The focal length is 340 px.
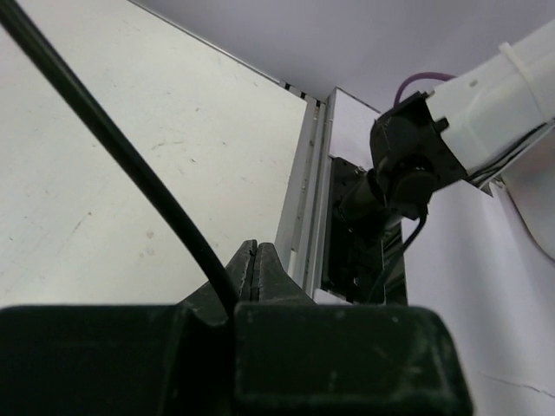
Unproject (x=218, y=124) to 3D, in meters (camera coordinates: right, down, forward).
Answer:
(-0.061, -0.102, 0.399)

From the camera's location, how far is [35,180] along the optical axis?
0.856 ft

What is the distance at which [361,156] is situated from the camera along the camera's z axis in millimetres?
497

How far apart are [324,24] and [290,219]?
1.082 feet

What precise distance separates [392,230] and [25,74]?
429 mm

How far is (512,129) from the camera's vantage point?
264 mm

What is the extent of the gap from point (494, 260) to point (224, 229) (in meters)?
0.434

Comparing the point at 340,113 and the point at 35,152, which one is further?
the point at 340,113

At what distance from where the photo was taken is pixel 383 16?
0.492m

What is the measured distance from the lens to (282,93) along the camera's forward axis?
507 mm

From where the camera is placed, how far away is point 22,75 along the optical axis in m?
0.311

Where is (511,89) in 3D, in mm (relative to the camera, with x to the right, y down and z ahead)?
(177, -90, 248)

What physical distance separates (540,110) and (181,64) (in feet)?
1.254

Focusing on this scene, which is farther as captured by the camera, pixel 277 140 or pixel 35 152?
pixel 277 140

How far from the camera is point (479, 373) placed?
1.202ft

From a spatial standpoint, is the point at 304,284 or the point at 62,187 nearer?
the point at 62,187

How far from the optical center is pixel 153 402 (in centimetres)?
3.1

